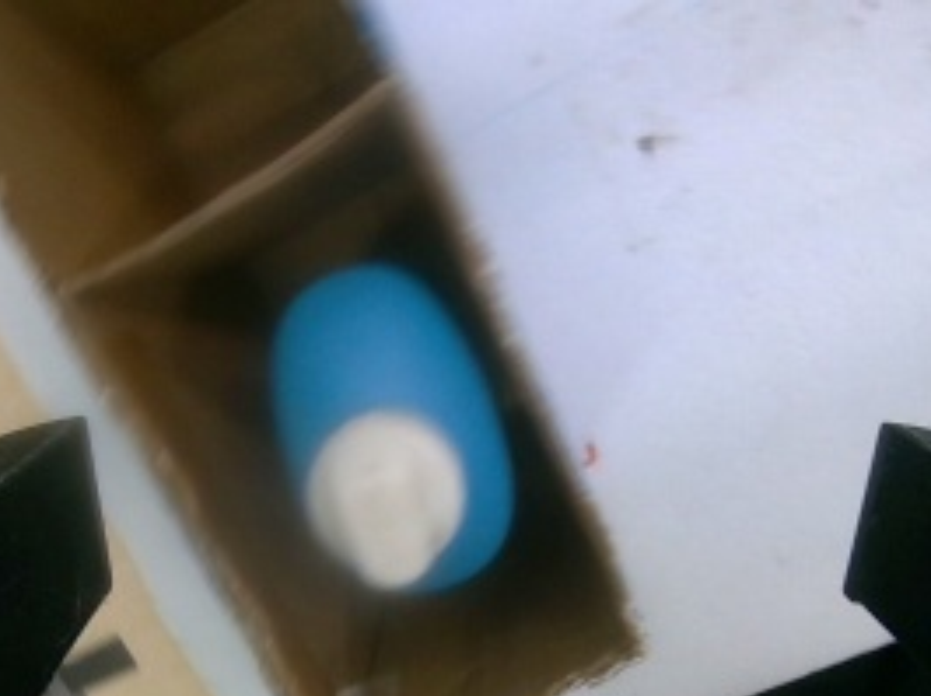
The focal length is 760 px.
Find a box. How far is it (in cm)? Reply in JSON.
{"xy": [201, 152], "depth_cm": 32.7}
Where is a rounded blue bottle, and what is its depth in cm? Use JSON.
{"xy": [421, 536], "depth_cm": 15.5}
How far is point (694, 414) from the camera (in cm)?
33.8
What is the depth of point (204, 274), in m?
0.28
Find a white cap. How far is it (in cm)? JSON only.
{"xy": [386, 480], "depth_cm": 15.4}
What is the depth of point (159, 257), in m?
0.19
